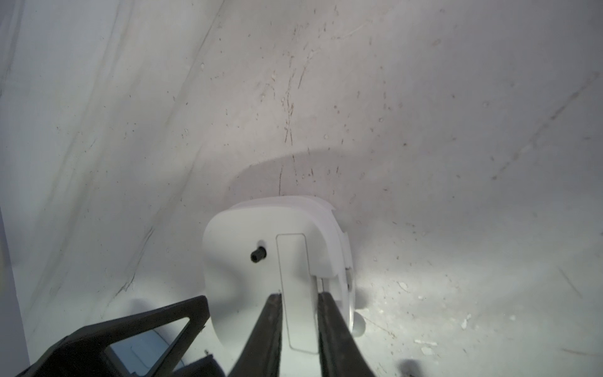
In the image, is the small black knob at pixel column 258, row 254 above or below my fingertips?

above

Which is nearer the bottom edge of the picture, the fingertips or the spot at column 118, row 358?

the spot at column 118, row 358

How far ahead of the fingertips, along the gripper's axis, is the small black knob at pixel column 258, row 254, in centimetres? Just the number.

2.3

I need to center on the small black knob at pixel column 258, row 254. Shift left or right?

left

